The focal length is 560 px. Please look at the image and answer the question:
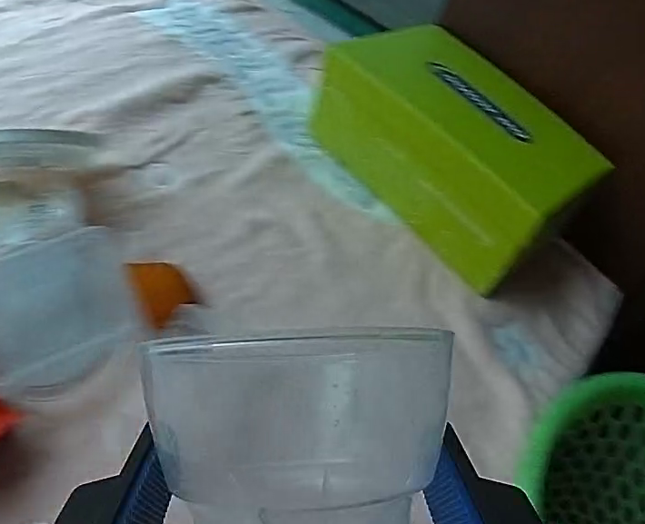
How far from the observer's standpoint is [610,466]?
15.38 inches

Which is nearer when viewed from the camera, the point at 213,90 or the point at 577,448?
the point at 577,448

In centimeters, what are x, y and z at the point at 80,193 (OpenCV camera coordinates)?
(-15.7, -4.6, 34.0)

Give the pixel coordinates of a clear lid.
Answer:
(33, 145)

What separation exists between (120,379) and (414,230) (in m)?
0.245

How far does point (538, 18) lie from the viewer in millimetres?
426

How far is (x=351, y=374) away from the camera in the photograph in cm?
9.1

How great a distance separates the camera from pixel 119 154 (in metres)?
0.377

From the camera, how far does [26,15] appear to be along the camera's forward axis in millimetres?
480

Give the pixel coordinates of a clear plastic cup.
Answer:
(301, 459)

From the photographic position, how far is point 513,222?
1.143 feet

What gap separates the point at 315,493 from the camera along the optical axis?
89mm

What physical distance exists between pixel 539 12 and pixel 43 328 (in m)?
0.443

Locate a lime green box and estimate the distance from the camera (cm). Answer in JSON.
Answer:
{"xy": [460, 150], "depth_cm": 35.8}

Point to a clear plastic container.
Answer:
(33, 304)

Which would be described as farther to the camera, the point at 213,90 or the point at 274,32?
the point at 274,32

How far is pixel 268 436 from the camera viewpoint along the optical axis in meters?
0.089

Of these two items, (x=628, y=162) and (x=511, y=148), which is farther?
(x=628, y=162)

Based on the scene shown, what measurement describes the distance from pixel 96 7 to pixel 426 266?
44.1cm

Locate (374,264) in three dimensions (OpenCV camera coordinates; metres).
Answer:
(0.036, 0.002, 0.381)

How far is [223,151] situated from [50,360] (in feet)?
0.737
